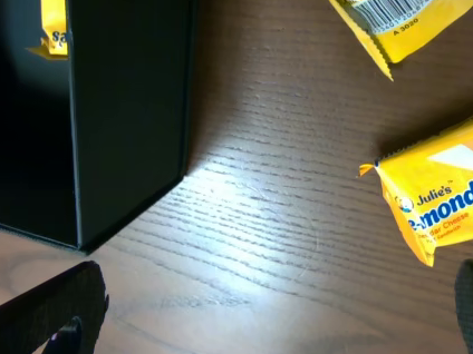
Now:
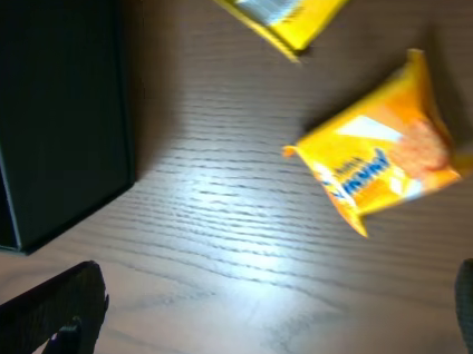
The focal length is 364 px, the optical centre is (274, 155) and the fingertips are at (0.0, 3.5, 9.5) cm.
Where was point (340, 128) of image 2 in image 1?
[434, 154]
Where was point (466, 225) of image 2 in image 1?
out of view
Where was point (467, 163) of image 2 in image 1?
out of view
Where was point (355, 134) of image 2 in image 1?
[447, 162]
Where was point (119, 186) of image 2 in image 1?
[167, 183]
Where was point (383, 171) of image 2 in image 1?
[471, 205]
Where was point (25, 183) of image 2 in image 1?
[92, 177]
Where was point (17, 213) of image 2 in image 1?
[82, 211]
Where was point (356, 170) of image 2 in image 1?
[443, 201]
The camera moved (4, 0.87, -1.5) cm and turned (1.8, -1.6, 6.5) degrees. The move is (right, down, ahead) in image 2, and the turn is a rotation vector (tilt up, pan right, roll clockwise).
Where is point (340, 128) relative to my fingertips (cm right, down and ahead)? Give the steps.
Same point in image 1: (434, 154)
Lens distortion: small
Corrected for the turn = (434, 154) rotated by (-1.8, 1.6, -6.5) degrees = (446, 147)
Disparity in x = 446 - 340 = 106 px
Pixels from centre = 446 - 274 = 172 px
Depth = (focal length * move right - pixels from centre * move ahead) / disparity = (364 * 4 - 172 * (-1.5)) / 106 = (1456 - (-258)) / 106 = 1714 / 106 = 16.2 cm
Right of the camera = (x - centre x) * depth / focal length = (340 - 274) * 16.2 / 364 = 2.9 cm
Down from the camera = (y - centre y) * depth / focal length = (128 - 155) * 16.2 / 364 = -1.2 cm
Offset = (right, down, depth) - fingertips = (2.9, -1.2, 16.2) - (0.0, 3.5, 9.5) = (2.9, -4.7, 6.7) cm
Would the fingertips close on that exact spot? no
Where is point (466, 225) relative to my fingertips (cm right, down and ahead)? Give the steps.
Same point in image 1: out of view, so can't triangulate
Estimated depth ~ 18.7 cm
Right of the camera ~ 10.0 cm
Down from the camera ~ 3.7 cm
Offset = (right, down, depth) - fingertips = (10.0, 3.7, 18.7) - (0.0, 3.5, 9.5) = (10.0, 0.2, 9.2) cm
Would the fingertips close on that exact spot? no
